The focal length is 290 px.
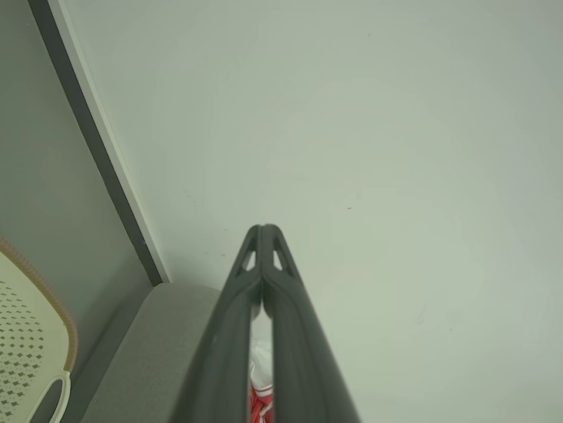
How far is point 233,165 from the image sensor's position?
2.087ft

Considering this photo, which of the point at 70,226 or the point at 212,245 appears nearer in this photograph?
the point at 70,226

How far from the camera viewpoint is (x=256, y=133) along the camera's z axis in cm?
59.4

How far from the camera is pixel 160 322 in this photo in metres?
0.63

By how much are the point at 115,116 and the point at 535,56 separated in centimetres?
72.3

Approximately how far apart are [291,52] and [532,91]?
37.2cm

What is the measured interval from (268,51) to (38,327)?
575 mm

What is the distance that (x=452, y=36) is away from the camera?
0.42 m

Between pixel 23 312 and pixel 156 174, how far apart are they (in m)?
0.38

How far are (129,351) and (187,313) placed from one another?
0.483 ft

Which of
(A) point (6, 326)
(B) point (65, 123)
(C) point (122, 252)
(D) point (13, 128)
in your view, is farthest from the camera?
(C) point (122, 252)

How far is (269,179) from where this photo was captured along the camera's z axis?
63.1 centimetres

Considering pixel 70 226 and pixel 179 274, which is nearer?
pixel 70 226

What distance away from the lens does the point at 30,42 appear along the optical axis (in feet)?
1.65

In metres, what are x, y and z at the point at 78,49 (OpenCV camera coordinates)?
(-0.384, -0.309, 0.510)

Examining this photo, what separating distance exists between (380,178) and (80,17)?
622mm

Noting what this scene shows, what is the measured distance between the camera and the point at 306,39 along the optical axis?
1.618ft

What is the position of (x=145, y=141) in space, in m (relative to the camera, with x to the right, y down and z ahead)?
(-0.294, -0.152, 0.604)

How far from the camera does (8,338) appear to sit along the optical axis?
360 mm

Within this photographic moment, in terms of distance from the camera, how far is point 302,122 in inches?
21.95

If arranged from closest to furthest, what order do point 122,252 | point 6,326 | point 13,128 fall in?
1. point 6,326
2. point 13,128
3. point 122,252

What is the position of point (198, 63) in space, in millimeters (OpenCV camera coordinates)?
(-156, -279, 534)

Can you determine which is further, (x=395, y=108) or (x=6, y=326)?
(x=395, y=108)
